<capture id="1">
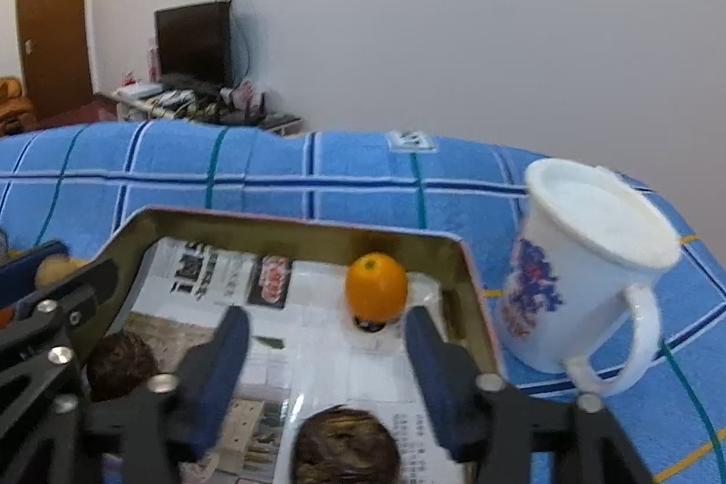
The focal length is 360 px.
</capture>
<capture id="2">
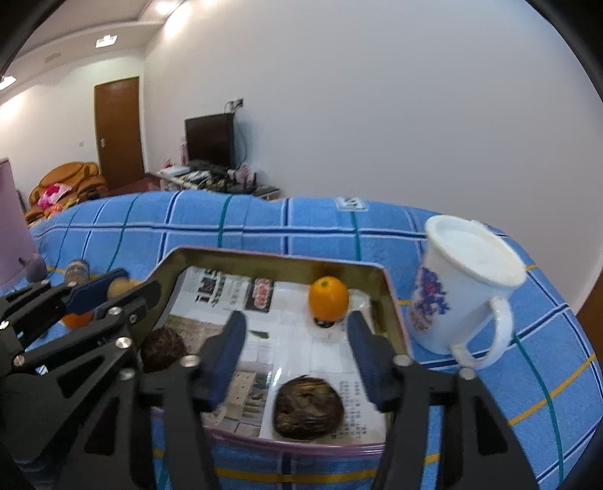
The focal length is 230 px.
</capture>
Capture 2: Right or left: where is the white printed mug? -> Right.
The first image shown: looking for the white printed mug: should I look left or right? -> Right.
